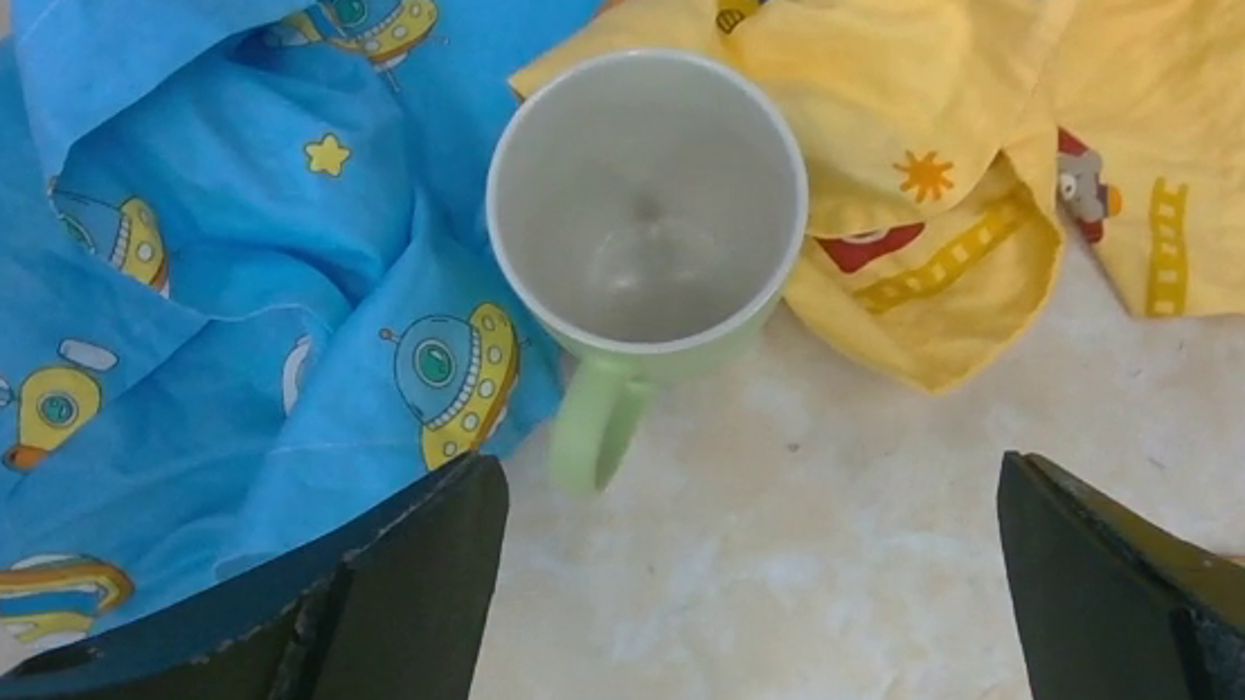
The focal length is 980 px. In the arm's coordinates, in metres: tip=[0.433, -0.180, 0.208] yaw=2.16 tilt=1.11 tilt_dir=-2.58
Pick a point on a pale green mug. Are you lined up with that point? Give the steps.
Pale green mug: at (649, 196)
Spot straight below the gripper: (719, 543)
Gap right in the picture ≈ -0.025 m
Gap up in the picture ≈ 0.114 m
Picture right, in the arm's axes = (cos(yaw), sin(yaw)) = (cos(2.16), sin(2.16)) = (-0.556, 0.831)
Picture up, in the arm's axes = (-sin(yaw), cos(yaw)) = (-0.831, -0.556)
Move = gap right × picture right + gap up × picture up = -0.025 × (-0.556, 0.831) + 0.114 × (-0.831, -0.556) = (-0.081, -0.084) m
New position = tip + move = (0.433, -0.180) + (-0.081, -0.084) = (0.352, -0.264) m
Distance to move = √((-0.081)² + (-0.084)²) = 0.117 m
Lined up (within 0.02 m)? 0.117 ≥ 0.02, so no
